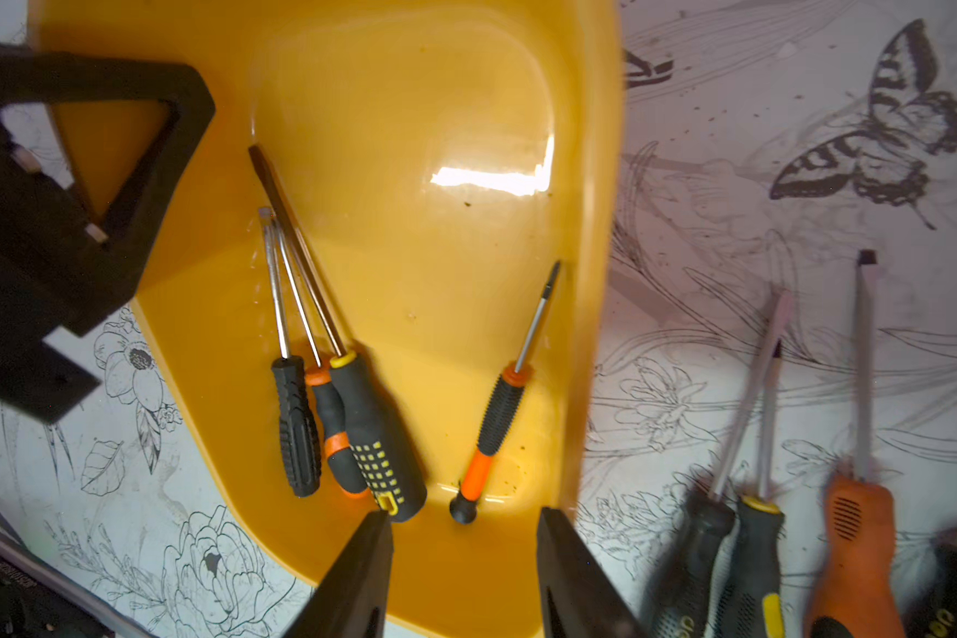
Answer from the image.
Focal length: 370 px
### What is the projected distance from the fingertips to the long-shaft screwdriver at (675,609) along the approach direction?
Something like 1.5 in.

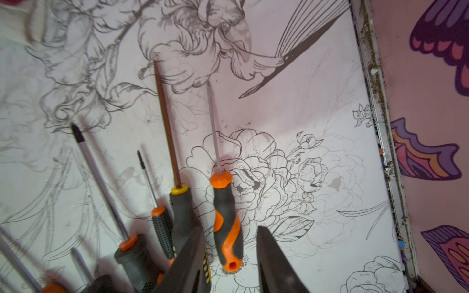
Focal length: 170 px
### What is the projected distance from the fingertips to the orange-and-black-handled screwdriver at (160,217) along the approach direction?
Something like 1.5 in.

